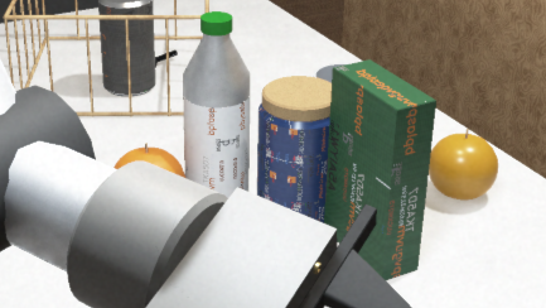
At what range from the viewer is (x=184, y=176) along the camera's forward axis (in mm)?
955

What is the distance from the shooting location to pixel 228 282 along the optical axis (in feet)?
1.294

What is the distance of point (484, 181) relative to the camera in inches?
38.50

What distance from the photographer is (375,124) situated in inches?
32.77

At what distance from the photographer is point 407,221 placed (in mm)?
864

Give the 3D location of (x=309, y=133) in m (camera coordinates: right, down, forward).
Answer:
(0.033, -0.019, 0.893)

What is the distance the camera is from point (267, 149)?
0.916 m

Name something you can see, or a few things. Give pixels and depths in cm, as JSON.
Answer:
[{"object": "jar", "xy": [294, 144], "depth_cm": 89.9}, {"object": "can", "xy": [136, 41], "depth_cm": 116.9}, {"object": "box", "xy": [378, 162], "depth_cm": 84.1}, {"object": "bottle", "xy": [217, 110], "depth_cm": 92.2}]

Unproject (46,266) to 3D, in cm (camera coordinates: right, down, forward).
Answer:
(-20.7, 10.3, 88.8)

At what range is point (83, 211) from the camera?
1.332ft

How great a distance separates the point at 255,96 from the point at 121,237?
2.703 feet

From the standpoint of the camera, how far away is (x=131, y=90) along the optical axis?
3.927 feet
